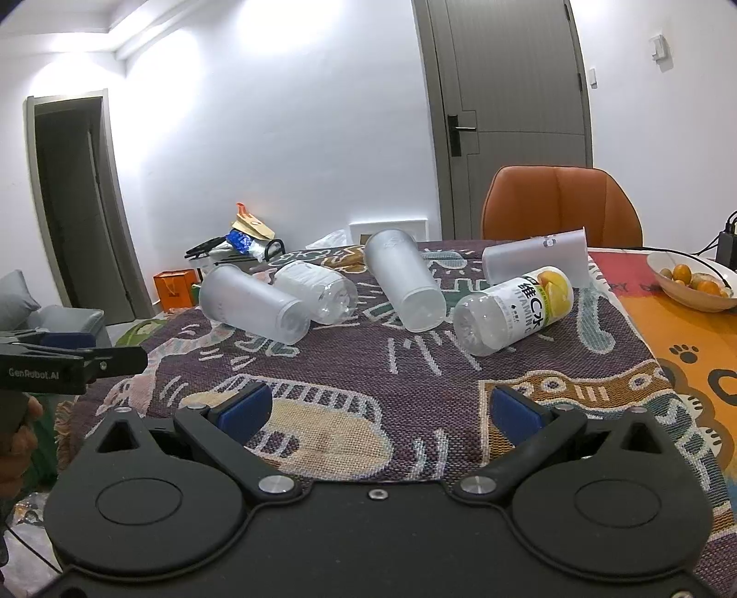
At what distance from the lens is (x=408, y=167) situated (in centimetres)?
173.1

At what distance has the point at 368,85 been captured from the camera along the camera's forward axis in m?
1.575

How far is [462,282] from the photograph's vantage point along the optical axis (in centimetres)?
48.9

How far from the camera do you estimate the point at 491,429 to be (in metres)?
0.229

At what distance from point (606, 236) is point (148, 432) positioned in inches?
39.24

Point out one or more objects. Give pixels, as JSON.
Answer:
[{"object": "fruit bowl", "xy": [692, 281]}]

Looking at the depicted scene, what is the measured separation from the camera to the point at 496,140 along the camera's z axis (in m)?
1.558

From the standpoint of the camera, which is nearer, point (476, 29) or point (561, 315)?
point (561, 315)

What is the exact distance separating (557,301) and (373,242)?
27.1 cm

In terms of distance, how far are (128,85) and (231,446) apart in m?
3.170

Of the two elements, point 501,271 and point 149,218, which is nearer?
point 501,271

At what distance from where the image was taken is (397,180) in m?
1.778

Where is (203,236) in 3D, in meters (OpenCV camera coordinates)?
(-1.256, -0.492, 2.214)

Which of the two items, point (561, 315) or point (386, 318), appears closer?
point (561, 315)

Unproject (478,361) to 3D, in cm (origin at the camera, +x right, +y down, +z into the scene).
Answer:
(9.6, 5.4, 31.4)

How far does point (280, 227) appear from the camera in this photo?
2.052m

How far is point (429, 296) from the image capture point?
0.359 m

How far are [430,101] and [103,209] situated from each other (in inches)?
100.79
